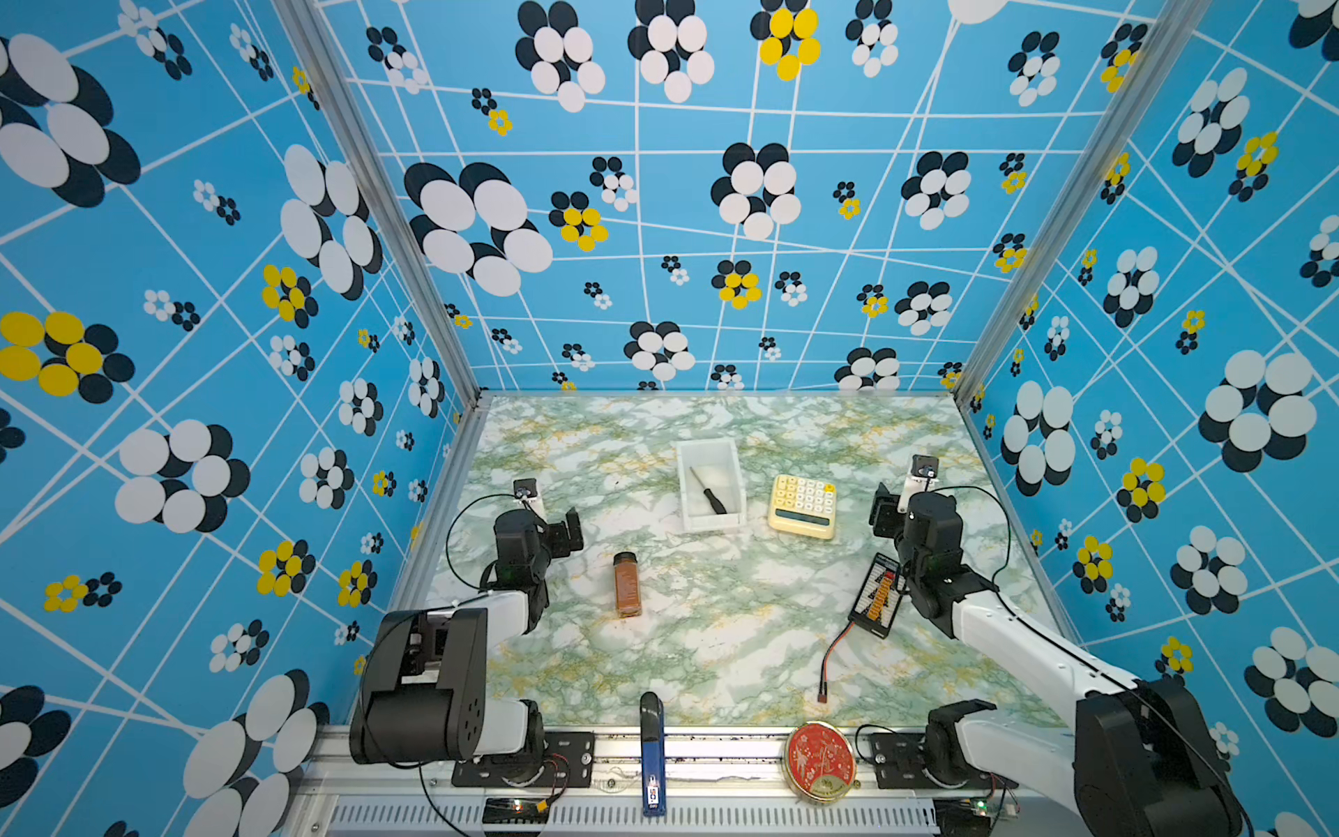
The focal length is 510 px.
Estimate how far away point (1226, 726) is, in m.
0.66
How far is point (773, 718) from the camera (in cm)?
78.8
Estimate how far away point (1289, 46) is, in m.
0.58
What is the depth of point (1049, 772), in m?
0.51
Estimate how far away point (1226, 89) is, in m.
0.65
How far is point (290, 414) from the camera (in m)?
0.71
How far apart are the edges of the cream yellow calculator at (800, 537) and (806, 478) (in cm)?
12.1
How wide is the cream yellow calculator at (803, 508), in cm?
12.7
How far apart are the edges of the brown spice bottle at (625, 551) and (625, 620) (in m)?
0.12
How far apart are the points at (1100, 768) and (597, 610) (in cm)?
68.9
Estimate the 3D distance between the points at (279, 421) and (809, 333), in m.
0.96
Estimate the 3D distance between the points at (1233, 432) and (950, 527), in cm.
38.3
